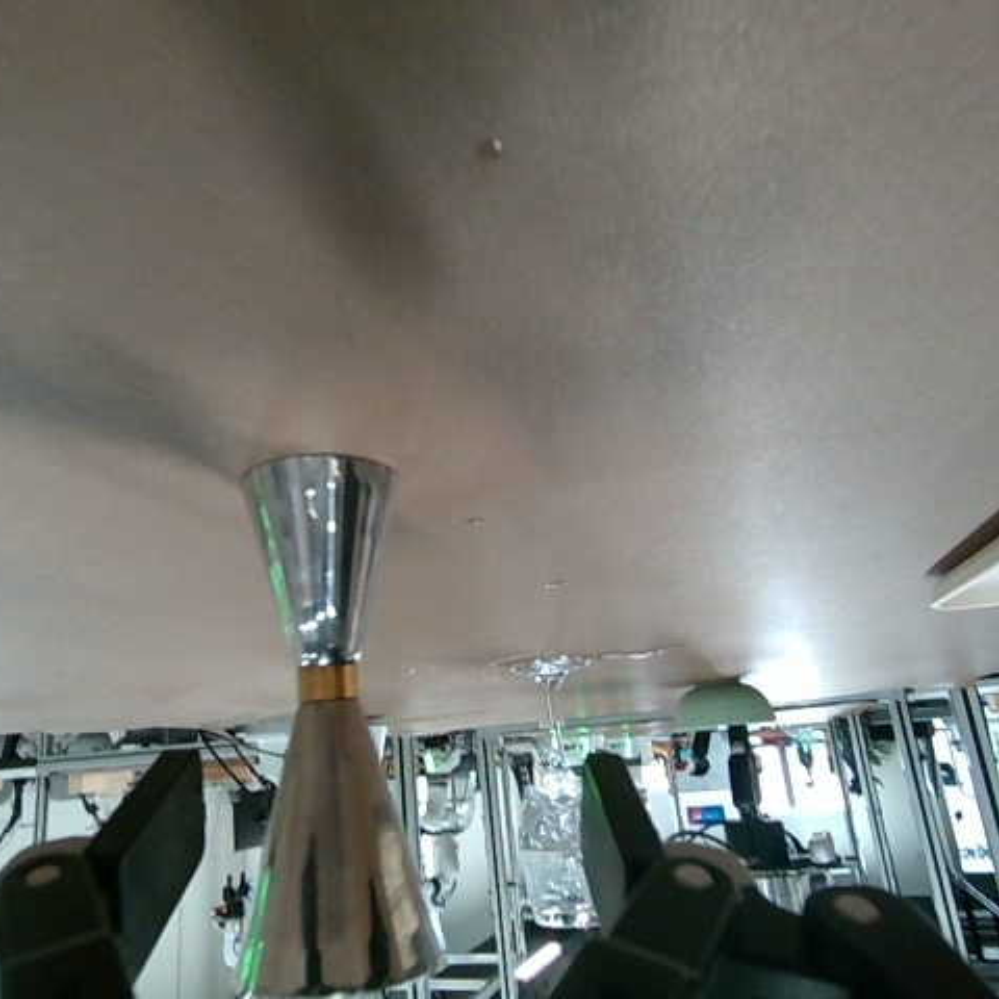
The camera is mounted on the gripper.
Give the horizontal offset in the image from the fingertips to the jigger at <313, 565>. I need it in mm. Should be 22 mm left.
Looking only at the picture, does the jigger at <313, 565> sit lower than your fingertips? No.
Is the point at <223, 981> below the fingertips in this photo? Yes.
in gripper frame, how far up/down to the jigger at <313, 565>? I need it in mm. Move the gripper 45 mm up.
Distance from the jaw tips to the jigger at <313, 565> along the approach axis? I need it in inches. The jigger at <313, 565>: 1.6 in.
